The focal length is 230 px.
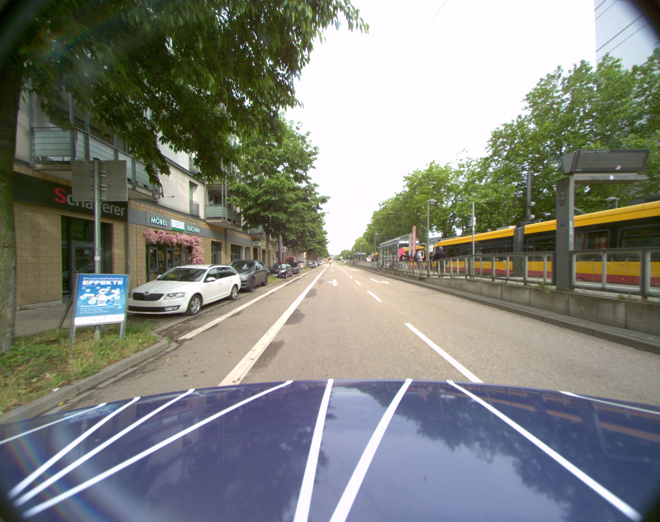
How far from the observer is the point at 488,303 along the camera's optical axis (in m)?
7.42

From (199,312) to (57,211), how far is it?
581 cm

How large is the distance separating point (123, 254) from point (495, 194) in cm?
3269

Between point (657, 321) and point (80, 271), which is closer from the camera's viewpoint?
point (657, 321)

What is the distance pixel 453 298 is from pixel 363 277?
12625 mm

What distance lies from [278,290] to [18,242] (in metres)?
9.43

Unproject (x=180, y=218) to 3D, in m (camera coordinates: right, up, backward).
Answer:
(-8.95, 2.65, -13.75)

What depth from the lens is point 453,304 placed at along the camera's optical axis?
26.7ft

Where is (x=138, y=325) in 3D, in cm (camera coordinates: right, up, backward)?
(-497, -160, -597)

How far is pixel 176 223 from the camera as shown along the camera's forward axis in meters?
13.2

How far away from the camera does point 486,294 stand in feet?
25.7

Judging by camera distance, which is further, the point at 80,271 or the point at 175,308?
the point at 80,271

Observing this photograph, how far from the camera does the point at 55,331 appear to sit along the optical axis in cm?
538

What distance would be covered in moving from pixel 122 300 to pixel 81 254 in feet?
30.1

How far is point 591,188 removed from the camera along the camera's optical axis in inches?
211

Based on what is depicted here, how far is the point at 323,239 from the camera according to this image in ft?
149

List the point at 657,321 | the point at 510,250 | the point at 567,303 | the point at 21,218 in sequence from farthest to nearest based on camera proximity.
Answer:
the point at 510,250
the point at 21,218
the point at 567,303
the point at 657,321

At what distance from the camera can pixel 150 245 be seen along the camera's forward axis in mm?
11722

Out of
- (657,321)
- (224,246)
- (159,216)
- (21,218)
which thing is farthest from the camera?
(224,246)

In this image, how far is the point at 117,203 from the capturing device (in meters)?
4.20

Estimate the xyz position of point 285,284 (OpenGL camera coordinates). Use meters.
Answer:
(-3.43, -1.53, -17.23)

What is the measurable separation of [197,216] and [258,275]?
692 centimetres

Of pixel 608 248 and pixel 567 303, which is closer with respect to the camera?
pixel 567 303
